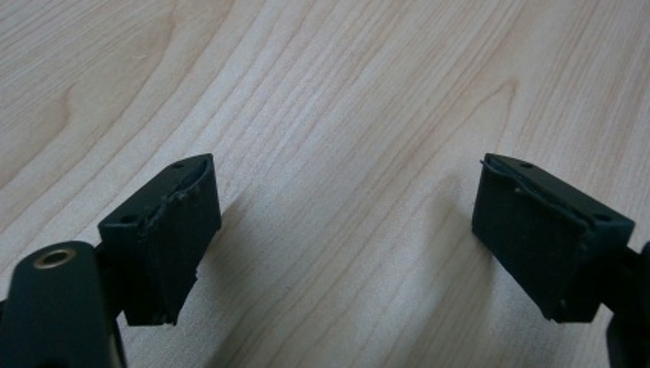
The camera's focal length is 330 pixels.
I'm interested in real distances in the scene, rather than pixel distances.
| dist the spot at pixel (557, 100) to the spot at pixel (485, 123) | 3.1 cm. |
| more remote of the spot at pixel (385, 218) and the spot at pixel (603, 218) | The spot at pixel (385, 218). |
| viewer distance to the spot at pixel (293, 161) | 11.0 cm. |
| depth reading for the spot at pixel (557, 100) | 12.1 cm. |
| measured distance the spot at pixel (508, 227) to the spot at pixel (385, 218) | 3.3 cm. |
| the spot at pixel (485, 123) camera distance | 11.6 cm. |
